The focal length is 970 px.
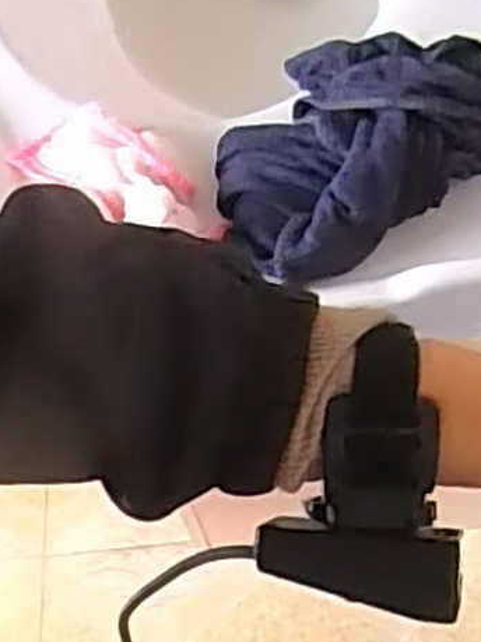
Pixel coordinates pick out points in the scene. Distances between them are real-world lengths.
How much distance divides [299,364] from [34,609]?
1.081 metres

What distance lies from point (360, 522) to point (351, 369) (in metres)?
0.060

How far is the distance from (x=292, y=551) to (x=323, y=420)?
6.2 centimetres

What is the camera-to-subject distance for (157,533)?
1311mm

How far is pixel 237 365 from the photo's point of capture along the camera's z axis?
0.936 ft

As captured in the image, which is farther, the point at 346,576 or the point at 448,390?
the point at 346,576

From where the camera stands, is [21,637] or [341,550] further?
[21,637]

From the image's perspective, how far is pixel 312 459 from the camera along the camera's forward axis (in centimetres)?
30.3

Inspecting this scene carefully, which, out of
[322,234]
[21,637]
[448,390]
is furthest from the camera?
[21,637]

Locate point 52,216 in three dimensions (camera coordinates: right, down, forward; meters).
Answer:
(-0.058, -0.032, 0.303)

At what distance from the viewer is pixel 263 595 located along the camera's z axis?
124.2 cm

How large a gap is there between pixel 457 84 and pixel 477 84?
0.010m

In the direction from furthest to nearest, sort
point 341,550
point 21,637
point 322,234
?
point 21,637 > point 322,234 > point 341,550

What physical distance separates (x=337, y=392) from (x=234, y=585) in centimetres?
100.5

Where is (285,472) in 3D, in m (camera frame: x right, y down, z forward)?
(0.015, 0.048, 0.309)

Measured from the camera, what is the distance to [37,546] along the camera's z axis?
1.296 metres

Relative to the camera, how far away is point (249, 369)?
0.285 metres

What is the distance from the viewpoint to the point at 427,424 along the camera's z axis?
0.295 m

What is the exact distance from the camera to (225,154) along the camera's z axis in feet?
1.754

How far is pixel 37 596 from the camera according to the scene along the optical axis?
1273 millimetres

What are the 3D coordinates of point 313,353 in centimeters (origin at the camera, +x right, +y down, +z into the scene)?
(2.2, 1.0, 29.2)

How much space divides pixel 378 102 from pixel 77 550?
3.155 feet

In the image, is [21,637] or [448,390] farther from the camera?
[21,637]
